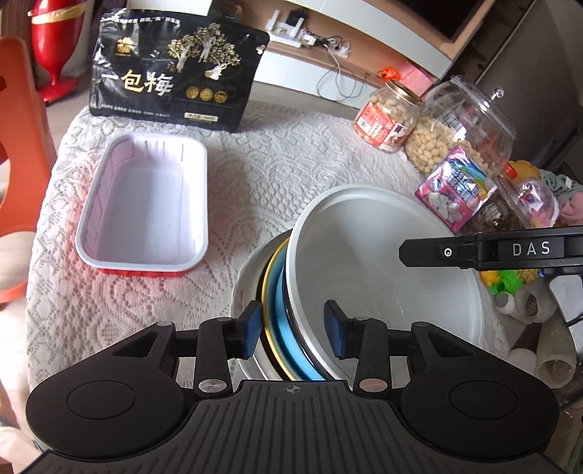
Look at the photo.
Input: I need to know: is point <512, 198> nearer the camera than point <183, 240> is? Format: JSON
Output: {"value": false}
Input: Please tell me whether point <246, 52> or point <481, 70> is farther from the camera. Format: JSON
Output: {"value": "point <481, 70>"}
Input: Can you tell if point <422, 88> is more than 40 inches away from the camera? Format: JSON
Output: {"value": true}
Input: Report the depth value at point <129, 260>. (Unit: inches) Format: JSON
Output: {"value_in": 8.5}
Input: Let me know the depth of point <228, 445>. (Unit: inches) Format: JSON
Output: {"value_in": 1.6}
